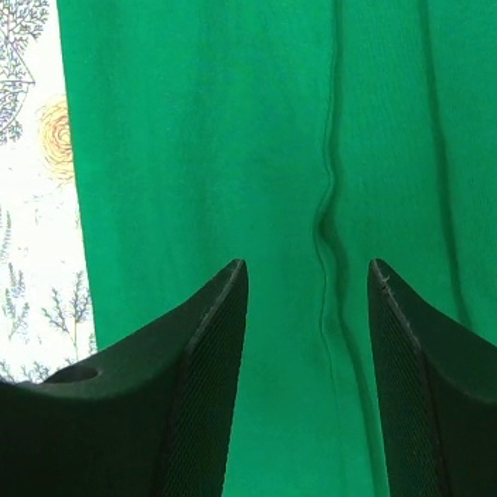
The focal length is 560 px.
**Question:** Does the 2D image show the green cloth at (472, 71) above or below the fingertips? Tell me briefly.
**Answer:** The green cloth at (472, 71) appears above the fingertips in the 2D image.

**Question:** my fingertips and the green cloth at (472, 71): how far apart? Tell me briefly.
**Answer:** Distance is 8.8 cm.

